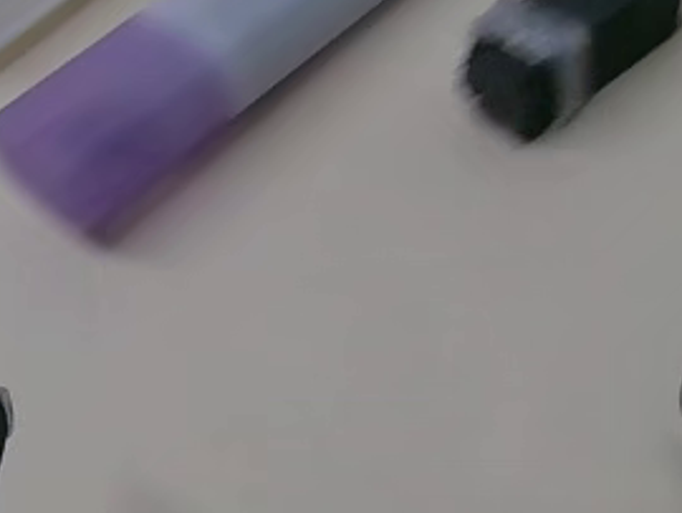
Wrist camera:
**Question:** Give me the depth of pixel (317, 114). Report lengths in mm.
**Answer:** The depth is 177 mm.

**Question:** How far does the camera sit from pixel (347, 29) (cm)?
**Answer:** I'd estimate 19.0 cm.

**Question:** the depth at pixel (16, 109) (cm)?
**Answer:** About 16.7 cm from the camera.

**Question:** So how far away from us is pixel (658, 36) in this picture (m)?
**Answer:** The camera is 0.175 m from pixel (658, 36).

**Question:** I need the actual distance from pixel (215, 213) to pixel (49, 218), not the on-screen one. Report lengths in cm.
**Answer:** Around 3.0 cm.

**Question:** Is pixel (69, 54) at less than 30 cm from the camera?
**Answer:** Yes.

